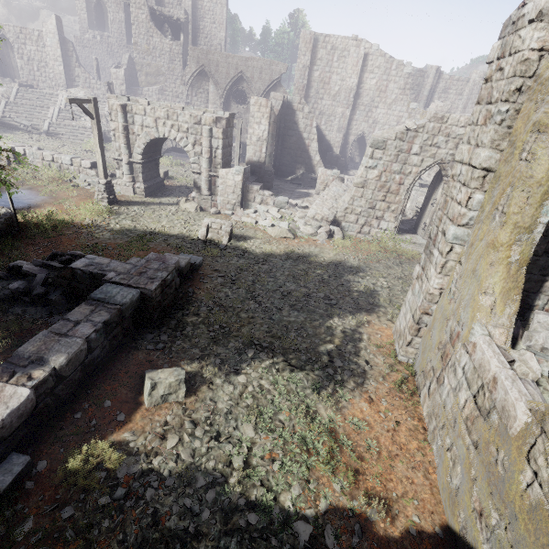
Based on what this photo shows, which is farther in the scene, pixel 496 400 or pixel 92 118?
pixel 92 118

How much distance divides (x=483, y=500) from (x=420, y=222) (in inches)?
573

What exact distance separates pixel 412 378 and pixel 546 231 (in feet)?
13.6

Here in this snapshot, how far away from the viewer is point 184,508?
426cm

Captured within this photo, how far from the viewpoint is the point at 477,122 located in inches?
219

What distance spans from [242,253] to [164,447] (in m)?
7.91

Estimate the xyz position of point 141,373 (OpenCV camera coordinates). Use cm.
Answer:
(-276, 205, 623)

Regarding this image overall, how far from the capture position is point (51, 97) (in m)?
27.1

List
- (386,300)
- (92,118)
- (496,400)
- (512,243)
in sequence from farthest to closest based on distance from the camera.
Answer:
(92,118)
(386,300)
(512,243)
(496,400)

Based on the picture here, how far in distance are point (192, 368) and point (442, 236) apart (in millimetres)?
6186

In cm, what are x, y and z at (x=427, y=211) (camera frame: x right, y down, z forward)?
(815, -338, 1531)

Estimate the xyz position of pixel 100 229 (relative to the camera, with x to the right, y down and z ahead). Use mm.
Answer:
(-7397, -1932, 12621)

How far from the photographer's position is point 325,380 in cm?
659

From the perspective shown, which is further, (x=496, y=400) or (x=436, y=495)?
(x=436, y=495)

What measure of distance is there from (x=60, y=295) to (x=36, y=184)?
1207cm

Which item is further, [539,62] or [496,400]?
[539,62]

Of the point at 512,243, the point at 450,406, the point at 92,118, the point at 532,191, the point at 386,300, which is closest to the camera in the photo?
the point at 532,191

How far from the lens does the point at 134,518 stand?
411 cm

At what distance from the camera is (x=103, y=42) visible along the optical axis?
40.5 metres

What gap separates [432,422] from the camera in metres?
5.66

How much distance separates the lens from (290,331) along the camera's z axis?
7971 millimetres

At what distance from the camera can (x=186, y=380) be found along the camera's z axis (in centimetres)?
616

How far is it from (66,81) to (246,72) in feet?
59.4
